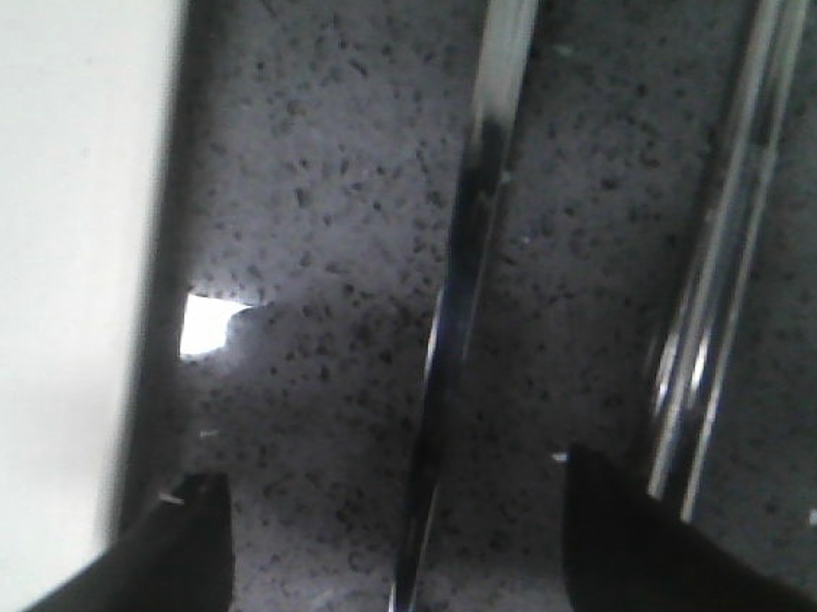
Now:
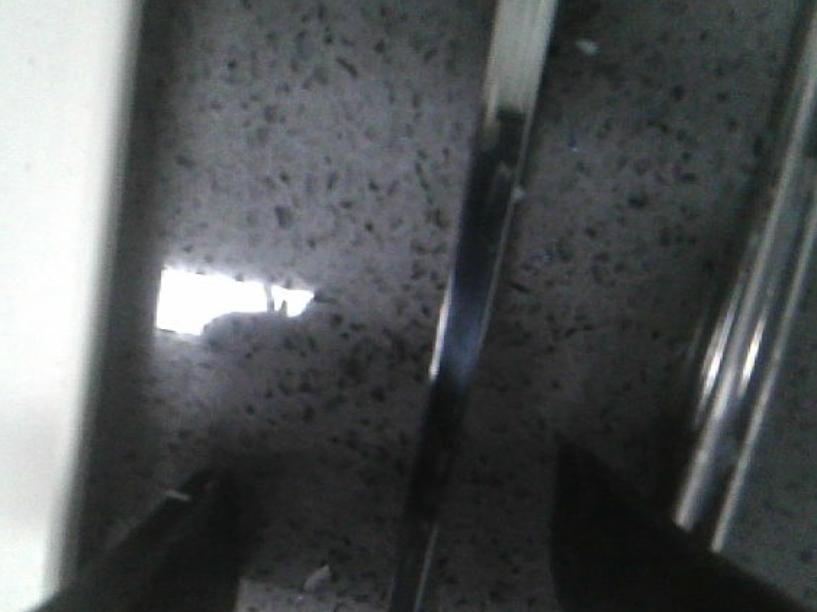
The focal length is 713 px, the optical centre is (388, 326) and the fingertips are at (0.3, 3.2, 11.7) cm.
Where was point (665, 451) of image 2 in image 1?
[639, 407]
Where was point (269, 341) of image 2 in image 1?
[289, 308]
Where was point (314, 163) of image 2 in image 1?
[329, 150]
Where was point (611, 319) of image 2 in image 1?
[588, 288]
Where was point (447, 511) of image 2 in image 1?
[449, 466]
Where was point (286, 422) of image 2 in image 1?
[305, 382]
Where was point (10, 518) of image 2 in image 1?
[62, 470]
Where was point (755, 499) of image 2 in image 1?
[723, 453]
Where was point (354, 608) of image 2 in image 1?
[367, 556]
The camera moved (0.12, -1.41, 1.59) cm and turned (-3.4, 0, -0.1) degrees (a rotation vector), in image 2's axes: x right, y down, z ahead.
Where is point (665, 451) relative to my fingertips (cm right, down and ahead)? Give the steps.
In image 1: (639, 407)
Lens distortion: small
With the camera's turn undone = (639, 407) rotated by (3.4, 0, 0.1) degrees = (638, 365)
Disparity in y = 365 - 451 = -86 px
Pixels from centre = 365 - 326 = 39 px
Depth = (focal length × move down - pixels from centre × move ahead) / disparity = (713 × (-1.41) - 39 × 1.59) / (-86) = (-1005.33 - 62.01) / (-86) = -1067.34 / (-86) = 12.4 cm
Right of the camera = (x - centre x) × depth / focal length = (665 - 388) × 12.4 / 713 = 4.8 cm
Down from the camera = (y - centre y) × depth / focal length = (451 - 326) × 12.4 / 713 = 2.2 cm
Offset = (right, down, depth) - fingertips = (4.8, 2.2, 12.4) - (0.3, 3.2, 11.7) = (4.5, -1.0, 0.7) cm
Would the fingertips close on that exact spot? maybe
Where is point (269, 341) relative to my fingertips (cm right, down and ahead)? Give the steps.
In image 1: (289, 308)
Lens distortion: small
With the camera's turn undone = (289, 308) rotated by (3.4, 0, 0.1) degrees = (289, 265)
Disparity in y = 265 - 341 = -76 px
Pixels from centre = 265 - 326 = -61 px
Depth = (focal length × move down - pixels from centre × move ahead) / disparity = (713 × (-1.41) - (-61) × 1.59) / (-76) = (-1005.33 - (-96.99)) / (-76) = -908.34 / (-76) = 12.0 cm
Right of the camera = (x - centre x) × depth / focal length = (269 - 388) × 12.0 / 713 = -2.0 cm
Down from the camera = (y - centre y) × depth / focal length = (341 - 326) × 12.0 / 713 = 0.3 cm
Offset = (right, down, depth) - fingertips = (-2.0, 0.3, 12.0) - (0.3, 3.2, 11.7) = (-2.3, -2.9, 0.3) cm
Would the fingertips close on that exact spot? no
